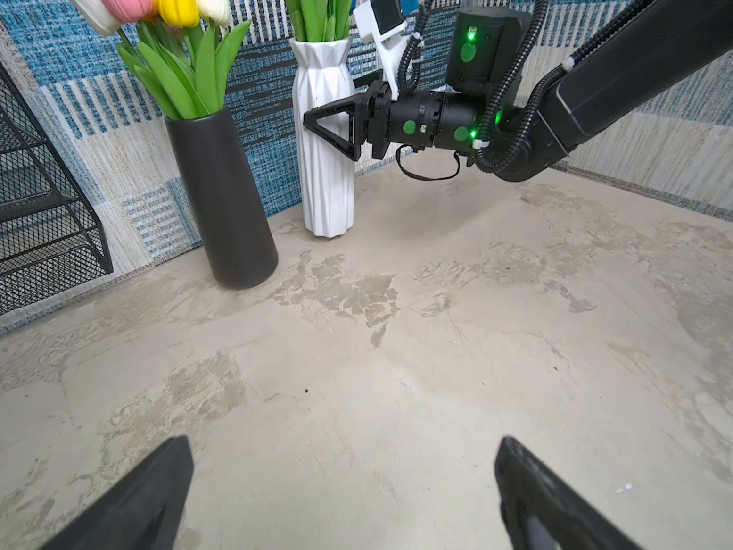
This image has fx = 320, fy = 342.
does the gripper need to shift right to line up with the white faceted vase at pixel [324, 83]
nope
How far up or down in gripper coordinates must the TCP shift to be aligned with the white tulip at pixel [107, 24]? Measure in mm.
up by 146 millimeters
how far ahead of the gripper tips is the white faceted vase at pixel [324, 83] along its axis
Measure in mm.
383 millimeters
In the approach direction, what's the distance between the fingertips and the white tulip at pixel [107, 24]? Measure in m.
0.285 meters
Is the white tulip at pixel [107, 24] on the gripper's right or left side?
left
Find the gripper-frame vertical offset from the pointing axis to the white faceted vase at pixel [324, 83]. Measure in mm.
up by 108 millimeters
